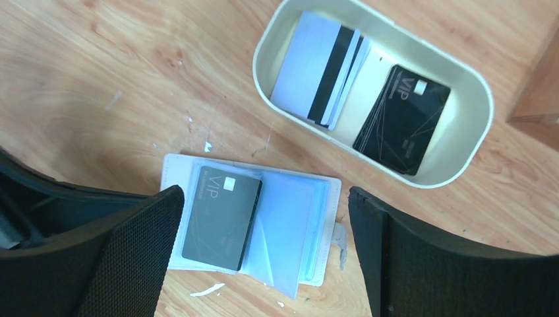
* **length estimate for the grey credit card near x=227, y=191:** 8.3 cm.
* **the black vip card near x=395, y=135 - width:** 5.9 cm.
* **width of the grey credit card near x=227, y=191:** 5.4 cm.
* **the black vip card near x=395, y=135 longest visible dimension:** 8.5 cm.
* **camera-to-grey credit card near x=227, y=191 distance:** 24.4 cm.
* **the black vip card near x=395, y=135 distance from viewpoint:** 25.2 cm.
